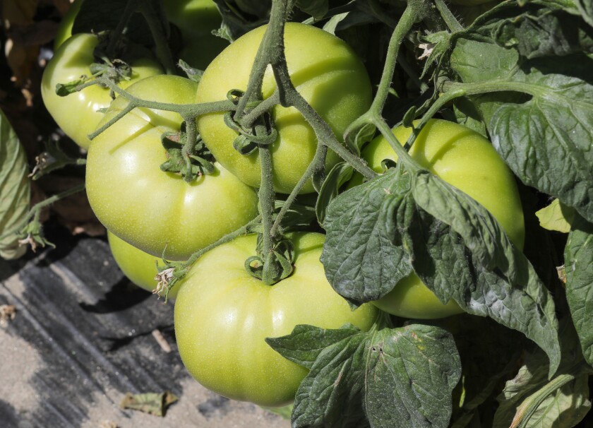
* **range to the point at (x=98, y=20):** 20.0 inches
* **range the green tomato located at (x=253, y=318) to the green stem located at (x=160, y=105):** 3.8 inches
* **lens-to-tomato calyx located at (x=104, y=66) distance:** 18.8 inches
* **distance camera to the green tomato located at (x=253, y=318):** 16.0 inches
